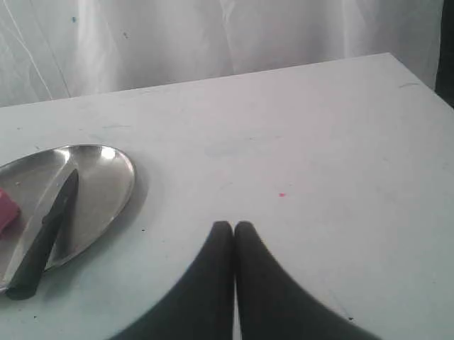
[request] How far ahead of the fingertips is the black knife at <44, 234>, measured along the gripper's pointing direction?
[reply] 23 cm
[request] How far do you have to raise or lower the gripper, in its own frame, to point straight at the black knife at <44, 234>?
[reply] down: 14 cm
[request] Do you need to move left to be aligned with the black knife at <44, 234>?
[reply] yes
